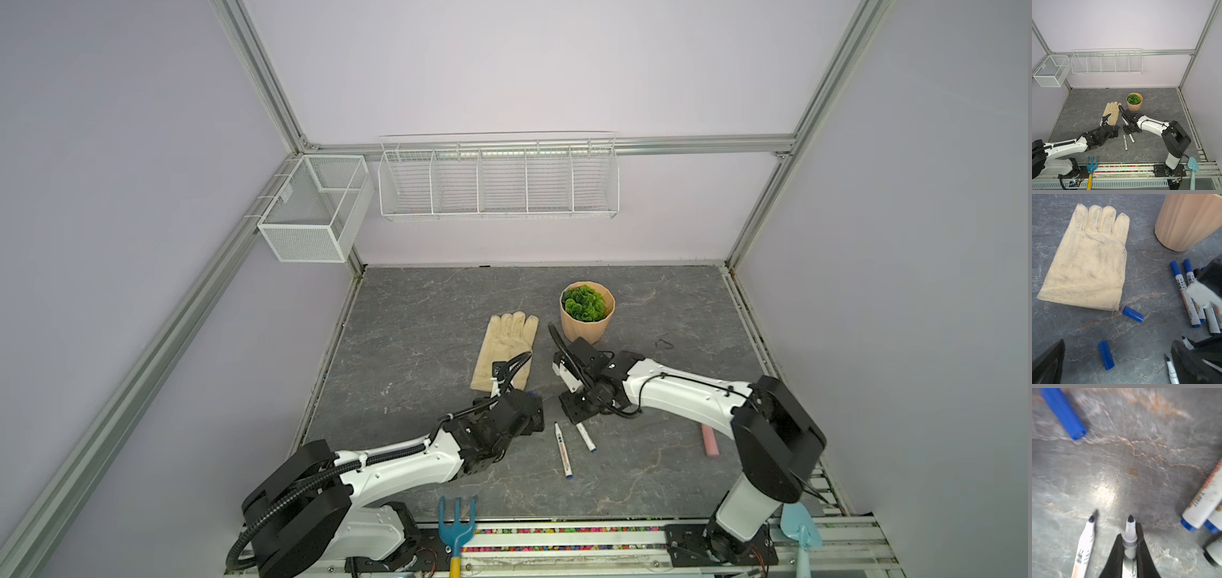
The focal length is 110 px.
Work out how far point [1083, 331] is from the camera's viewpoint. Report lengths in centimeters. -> 16.1
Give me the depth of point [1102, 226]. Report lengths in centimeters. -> 24.1
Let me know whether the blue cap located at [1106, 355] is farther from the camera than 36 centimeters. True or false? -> false
